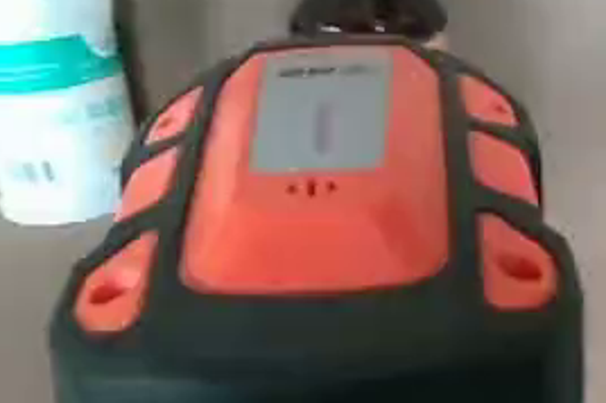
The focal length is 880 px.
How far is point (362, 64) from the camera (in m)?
0.118
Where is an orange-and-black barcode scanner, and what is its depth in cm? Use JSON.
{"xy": [317, 333], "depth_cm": 7.8}
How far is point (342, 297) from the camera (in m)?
0.082
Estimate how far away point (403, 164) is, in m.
0.099
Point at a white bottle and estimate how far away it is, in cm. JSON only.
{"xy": [28, 12], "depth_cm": 23.7}
